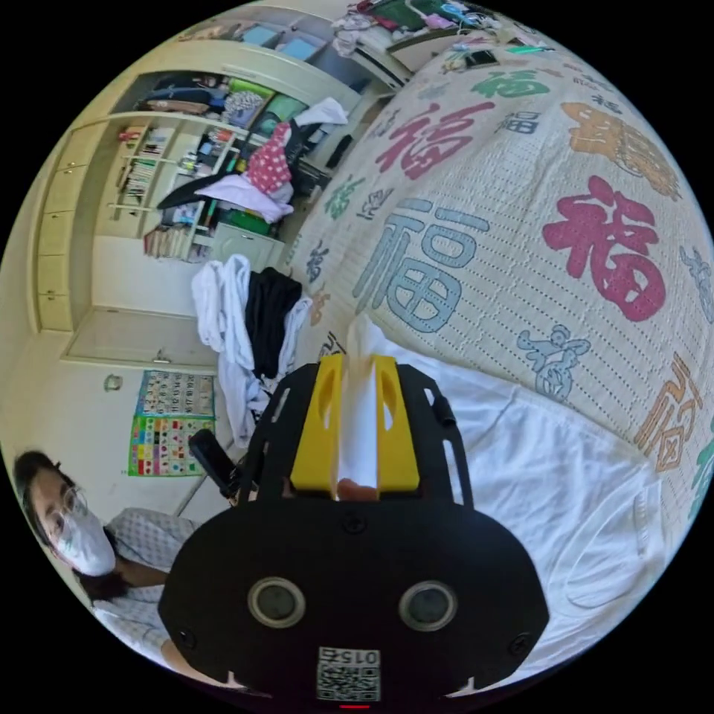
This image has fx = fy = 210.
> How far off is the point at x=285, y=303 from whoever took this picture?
32.6 centimeters
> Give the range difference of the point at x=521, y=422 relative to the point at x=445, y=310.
-6.2 centimeters
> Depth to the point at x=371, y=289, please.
24.5 centimeters
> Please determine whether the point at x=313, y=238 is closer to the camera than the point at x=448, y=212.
no
